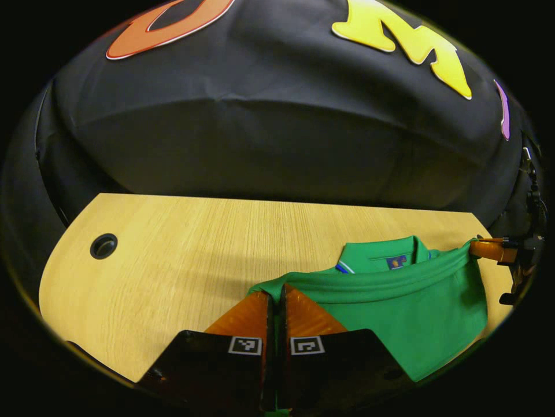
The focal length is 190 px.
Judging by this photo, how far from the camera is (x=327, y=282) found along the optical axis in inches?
6.58

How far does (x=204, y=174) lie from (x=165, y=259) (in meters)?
0.165

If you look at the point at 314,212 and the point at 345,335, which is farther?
the point at 314,212

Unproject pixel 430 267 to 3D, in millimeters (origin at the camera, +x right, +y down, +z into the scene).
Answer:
(210, 91, 177)

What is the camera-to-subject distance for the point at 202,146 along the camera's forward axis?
252 mm

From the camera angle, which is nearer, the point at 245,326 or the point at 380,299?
the point at 245,326

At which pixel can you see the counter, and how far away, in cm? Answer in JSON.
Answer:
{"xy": [189, 249], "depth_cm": 20.9}

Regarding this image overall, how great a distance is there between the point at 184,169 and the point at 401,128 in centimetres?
37.3

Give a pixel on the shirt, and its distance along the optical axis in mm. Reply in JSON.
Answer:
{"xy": [409, 307], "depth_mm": 144}

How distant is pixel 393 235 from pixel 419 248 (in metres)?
0.055

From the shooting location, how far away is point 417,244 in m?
0.229

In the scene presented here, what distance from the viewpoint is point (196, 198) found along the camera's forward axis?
0.304 meters

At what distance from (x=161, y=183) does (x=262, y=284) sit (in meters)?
0.274

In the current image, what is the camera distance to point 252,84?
7.75 inches

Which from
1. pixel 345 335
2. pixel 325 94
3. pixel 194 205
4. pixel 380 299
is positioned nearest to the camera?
pixel 345 335

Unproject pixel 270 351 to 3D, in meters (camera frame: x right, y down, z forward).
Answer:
(-0.004, 0.073, 0.060)

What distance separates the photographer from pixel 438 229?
0.963 ft

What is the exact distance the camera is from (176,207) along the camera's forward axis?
279 mm

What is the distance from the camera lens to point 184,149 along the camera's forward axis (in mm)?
251
